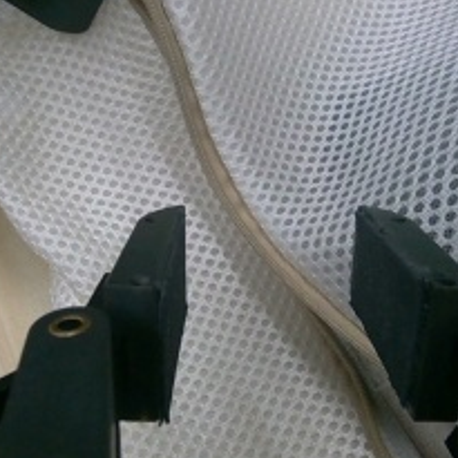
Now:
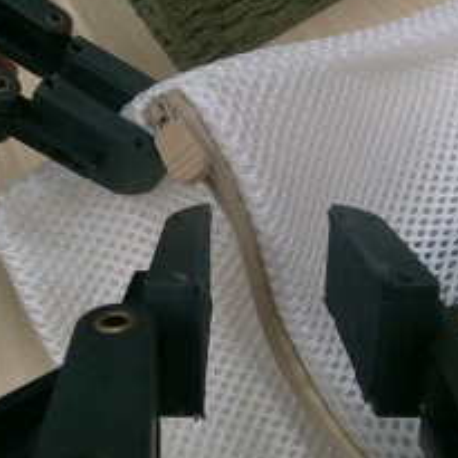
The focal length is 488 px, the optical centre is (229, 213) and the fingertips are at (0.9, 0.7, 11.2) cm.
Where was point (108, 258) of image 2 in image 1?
[47, 97]
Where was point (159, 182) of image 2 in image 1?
[94, 16]
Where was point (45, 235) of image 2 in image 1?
out of view
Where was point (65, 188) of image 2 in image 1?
[2, 28]
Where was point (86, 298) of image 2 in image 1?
[25, 134]
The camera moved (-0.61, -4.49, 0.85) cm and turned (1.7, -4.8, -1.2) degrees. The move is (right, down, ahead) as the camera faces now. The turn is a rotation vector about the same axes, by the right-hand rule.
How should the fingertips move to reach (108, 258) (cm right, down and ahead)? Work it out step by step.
Match in image 1: (47, 97)
Lens distortion: small
With the camera's turn undone = (47, 97) rotated by (-1.7, 4.8, 1.2) degrees = (95, 112)
Disparity in y = 112 − 258 = -146 px
Pixels from centre = 112 − 213 = -101 px
Depth = (focal length × move down − pixels from centre × move ahead) ÷ disparity = (488 × (-4.49) − (-101) × 0.85) ÷ (-146) = (-2191.12 − (-85.85)) ÷ (-146) = -2105.27 ÷ (-146) = 14.4 cm
Right of the camera = (x − centre x) × depth ÷ focal length = (108 − 229) × 14.4 ÷ 488 = -3.6 cm
Down from the camera = (y − centre y) × depth ÷ focal length = (258 − 213) × 14.4 ÷ 488 = 1.3 cm
Offset = (right, down, depth) − fingertips = (-3.6, 1.3, 14.4) − (0.9, 0.7, 11.2) = (-4.5, 0.6, 3.2) cm
Is that point where the fingertips would close? no
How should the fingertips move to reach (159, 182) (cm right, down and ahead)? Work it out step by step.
Match in image 1: (94, 16)
Lens distortion: small
With the camera's turn undone = (94, 16) rotated by (-1.7, 4.8, 1.2) degrees = (142, 34)
Disparity in y = 34 − 182 = -148 px
Pixels from centre = 34 − 213 = -179 px
Depth = (focal length × move down − pixels from centre × move ahead) ÷ disparity = (488 × (-4.49) − (-179) × 0.85) ÷ (-148) = (-2191.12 − (-152.15)) ÷ (-148) = -2038.97 ÷ (-148) = 13.8 cm
Right of the camera = (x − centre x) × depth ÷ focal length = (159 − 229) × 13.8 ÷ 488 = -2.0 cm
Down from the camera = (y − centre y) × depth ÷ focal length = (182 − 213) × 13.8 ÷ 488 = -0.9 cm
Offset = (right, down, depth) − fingertips = (-2.0, -0.9, 13.8) − (0.9, 0.7, 11.2) = (-2.9, -1.6, 2.6) cm
Is that point where the fingertips would close? no
